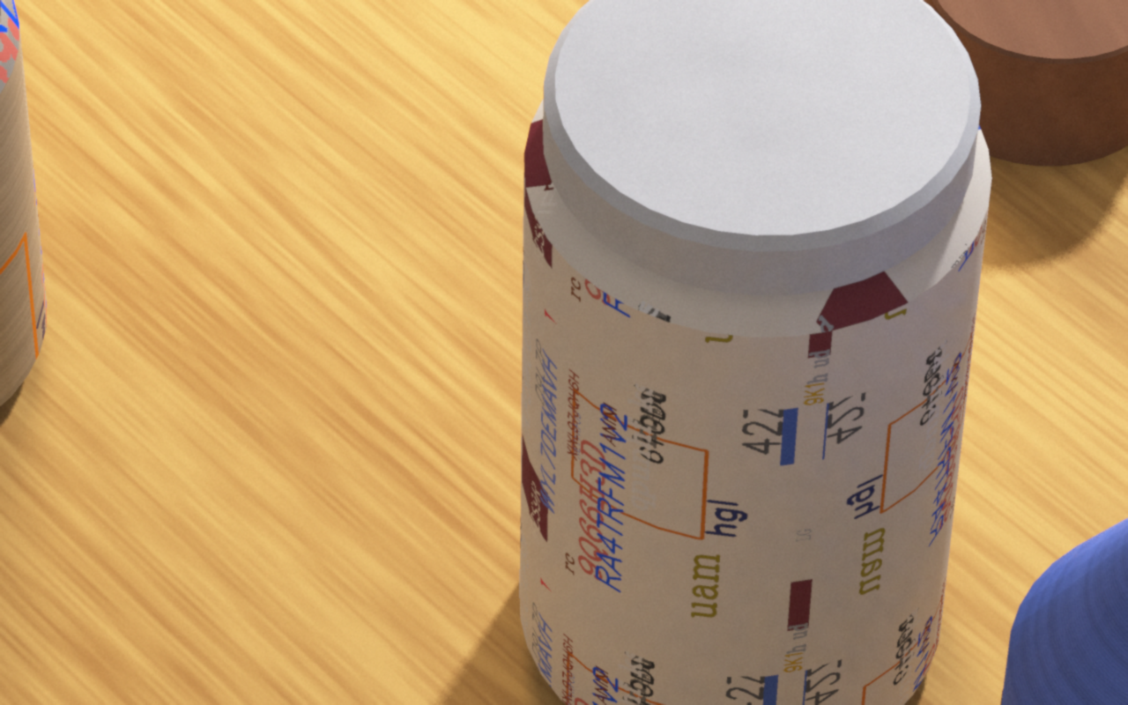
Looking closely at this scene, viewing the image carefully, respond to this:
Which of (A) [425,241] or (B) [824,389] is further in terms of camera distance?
(A) [425,241]

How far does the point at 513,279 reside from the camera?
1013 mm

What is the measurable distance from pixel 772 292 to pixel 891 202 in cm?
2.6

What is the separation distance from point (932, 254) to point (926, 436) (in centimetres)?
4.6

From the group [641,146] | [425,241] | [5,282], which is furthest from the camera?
[425,241]

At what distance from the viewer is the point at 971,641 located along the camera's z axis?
947mm

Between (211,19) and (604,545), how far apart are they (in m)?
0.232

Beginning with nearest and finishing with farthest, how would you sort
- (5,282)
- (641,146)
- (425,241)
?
1. (641,146)
2. (5,282)
3. (425,241)

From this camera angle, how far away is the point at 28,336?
97.8 cm

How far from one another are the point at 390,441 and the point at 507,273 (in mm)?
54

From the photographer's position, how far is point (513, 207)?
1.027 meters

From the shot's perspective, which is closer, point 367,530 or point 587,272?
point 587,272

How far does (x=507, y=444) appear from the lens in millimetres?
981

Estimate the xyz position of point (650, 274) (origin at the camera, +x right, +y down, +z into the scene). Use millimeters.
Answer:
(15, -14, 829)

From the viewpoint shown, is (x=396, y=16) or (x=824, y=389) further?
(x=396, y=16)

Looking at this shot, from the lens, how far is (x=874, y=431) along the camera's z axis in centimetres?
85.3

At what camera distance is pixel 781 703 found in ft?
2.962

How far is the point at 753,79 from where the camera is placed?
2.759 ft

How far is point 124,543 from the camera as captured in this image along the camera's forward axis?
961mm

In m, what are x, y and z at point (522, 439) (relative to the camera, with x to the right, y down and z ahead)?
(-0.008, 0.016, 0.902)

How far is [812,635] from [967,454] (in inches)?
4.06

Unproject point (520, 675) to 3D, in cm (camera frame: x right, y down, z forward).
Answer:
(-0.9, 6.4, 93.9)

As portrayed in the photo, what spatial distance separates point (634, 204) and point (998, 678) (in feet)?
0.549
